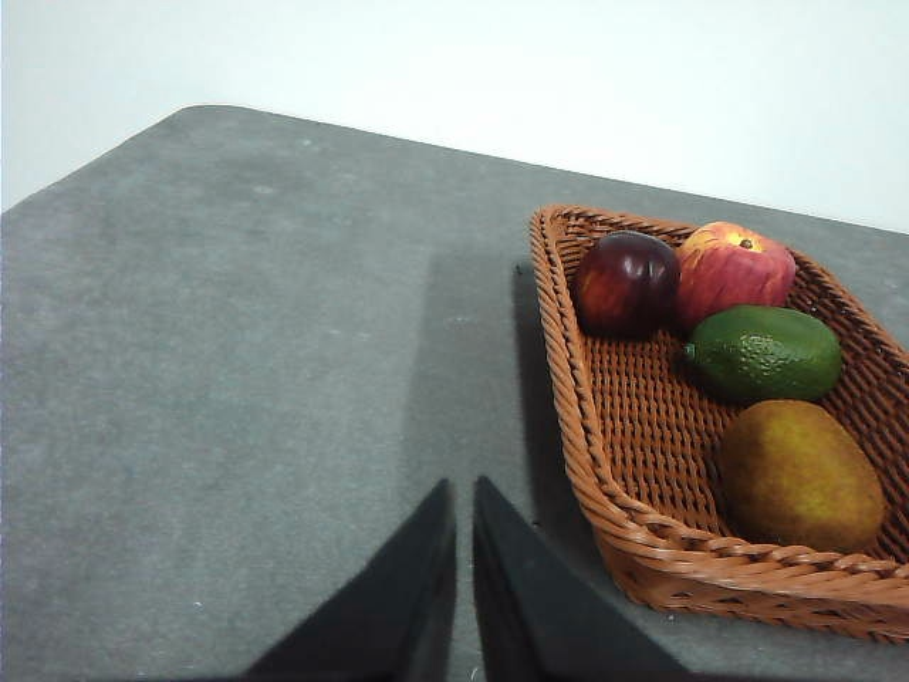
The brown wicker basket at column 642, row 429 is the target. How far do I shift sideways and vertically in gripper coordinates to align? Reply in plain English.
To line the gripper up with the brown wicker basket at column 642, row 429 in its own frame, it should move 89 mm right and 86 mm down.
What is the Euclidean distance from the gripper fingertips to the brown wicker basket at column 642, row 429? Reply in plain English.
The distance separating the brown wicker basket from the fingertips is 224 mm.
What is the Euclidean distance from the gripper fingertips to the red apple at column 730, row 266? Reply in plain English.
The distance from the fingertips to the red apple at column 730, row 266 is 302 mm.
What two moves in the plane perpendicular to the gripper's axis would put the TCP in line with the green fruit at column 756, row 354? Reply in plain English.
To line the gripper up with the green fruit at column 756, row 354 in its own frame, it should move 150 mm right and 53 mm down.
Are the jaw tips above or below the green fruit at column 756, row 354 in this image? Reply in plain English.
In the image, the jaw tips are below the green fruit at column 756, row 354.
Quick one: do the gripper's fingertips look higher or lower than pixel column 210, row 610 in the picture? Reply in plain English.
The gripper's fingertips are higher in the picture.
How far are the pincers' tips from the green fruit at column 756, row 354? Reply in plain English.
The Euclidean distance from the gripper fingertips to the green fruit at column 756, row 354 is 261 mm.
